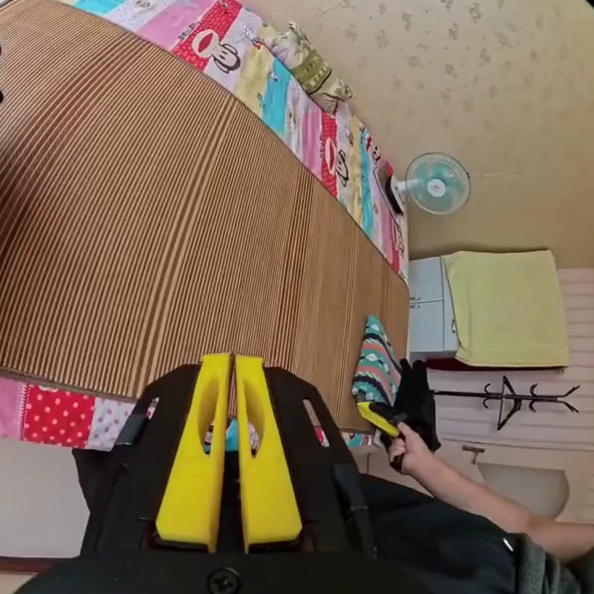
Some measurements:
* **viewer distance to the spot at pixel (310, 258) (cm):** 79
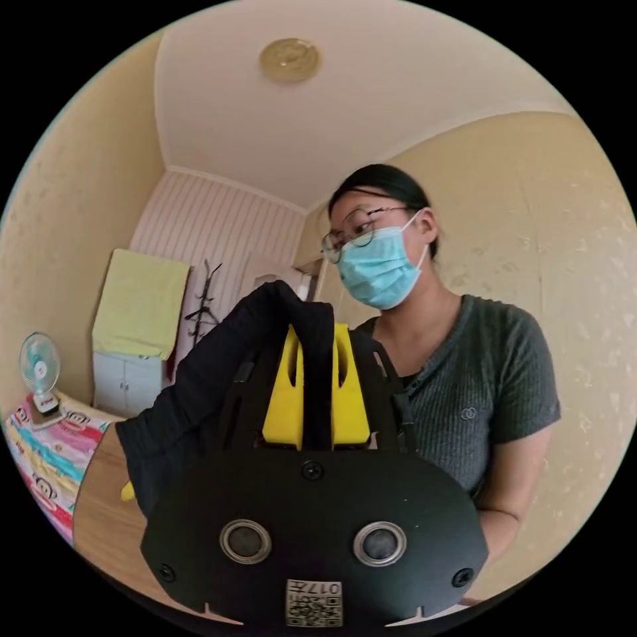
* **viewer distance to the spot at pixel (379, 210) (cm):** 23
